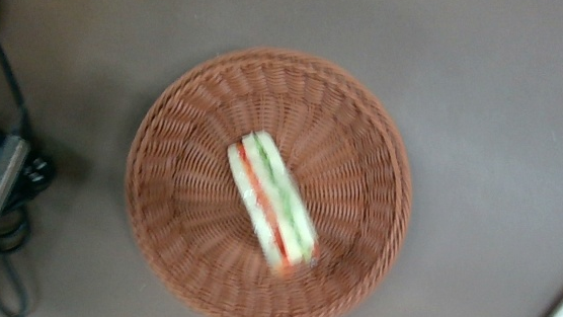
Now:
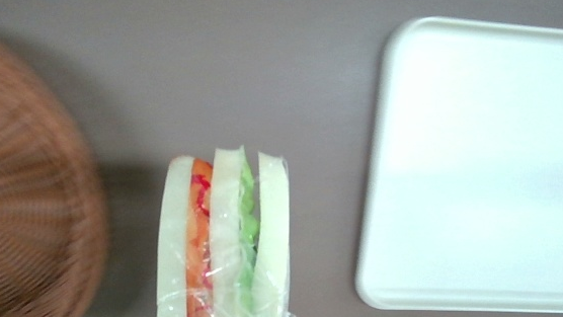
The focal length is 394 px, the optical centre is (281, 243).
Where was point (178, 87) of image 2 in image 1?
[471, 190]
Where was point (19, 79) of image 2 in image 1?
[401, 156]
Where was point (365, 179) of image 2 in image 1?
[560, 307]
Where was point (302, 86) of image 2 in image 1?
[555, 226]
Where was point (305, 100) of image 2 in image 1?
[551, 236]
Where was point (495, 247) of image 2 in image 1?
out of view
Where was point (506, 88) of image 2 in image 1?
out of view
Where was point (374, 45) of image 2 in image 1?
out of view
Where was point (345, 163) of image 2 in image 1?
[553, 290]
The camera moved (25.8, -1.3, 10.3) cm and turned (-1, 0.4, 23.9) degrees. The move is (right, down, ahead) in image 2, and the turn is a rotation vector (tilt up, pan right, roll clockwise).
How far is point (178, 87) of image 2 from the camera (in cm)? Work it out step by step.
In image 1: (471, 190)
Lens distortion: small
With the camera's turn undone = (471, 190) rotated by (1, -0.4, -23.9) degrees = (429, 111)
Parallax in x = 429 - 178 = 251 px
Pixels from centre = 429 - 281 = 148 px
Depth = (focal length * move right - pixels from centre * move ahead) / parallax = (394 * 25.8 - 148 * 10.3) / 251 = (10165.2 - 1524.4) / 251 = 8640.8 / 251 = 34.4 cm
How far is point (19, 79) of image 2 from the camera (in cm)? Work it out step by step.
In image 1: (401, 156)
Lens distortion: small
With the camera's turn undone = (401, 156) rotated by (1, -0.4, -23.9) degrees = (352, 108)
Parallax in x = 352 - 19 = 333 px
Pixels from centre = 352 - 281 = 71 px
Depth = (focal length * move right - pixels from centre * move ahead) / parallax = (394 * 25.8 - 71 * 10.3) / 333 = (10165.2 - 731.3) / 333 = 9433.9 / 333 = 28.3 cm
